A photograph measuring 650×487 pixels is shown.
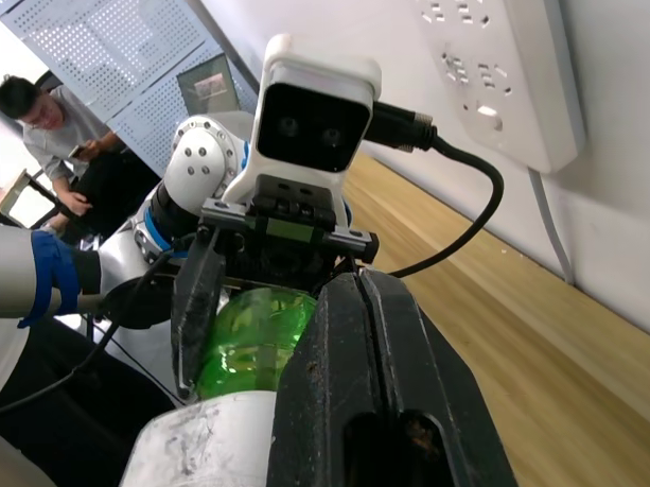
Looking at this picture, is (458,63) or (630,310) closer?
(458,63)

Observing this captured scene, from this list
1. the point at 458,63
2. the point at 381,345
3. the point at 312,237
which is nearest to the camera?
the point at 381,345

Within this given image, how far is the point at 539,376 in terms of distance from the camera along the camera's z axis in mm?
342

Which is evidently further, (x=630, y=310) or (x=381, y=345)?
(x=630, y=310)

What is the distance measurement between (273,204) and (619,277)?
0.293 metres

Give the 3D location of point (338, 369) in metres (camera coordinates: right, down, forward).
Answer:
(0.002, 0.019, 0.063)

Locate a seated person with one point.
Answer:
[48, 104]

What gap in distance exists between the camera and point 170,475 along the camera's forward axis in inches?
3.20

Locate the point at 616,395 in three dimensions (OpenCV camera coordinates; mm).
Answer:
(218, 113, 306)

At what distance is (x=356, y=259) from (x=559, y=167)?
136mm

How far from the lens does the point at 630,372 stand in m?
0.311

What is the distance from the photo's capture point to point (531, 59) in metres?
0.189

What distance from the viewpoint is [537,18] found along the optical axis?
176mm

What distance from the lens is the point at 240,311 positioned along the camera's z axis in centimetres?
13.8

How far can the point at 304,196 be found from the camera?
0.606ft

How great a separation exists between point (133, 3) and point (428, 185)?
1128 mm

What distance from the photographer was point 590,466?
0.940ft

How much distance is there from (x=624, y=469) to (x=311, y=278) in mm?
261
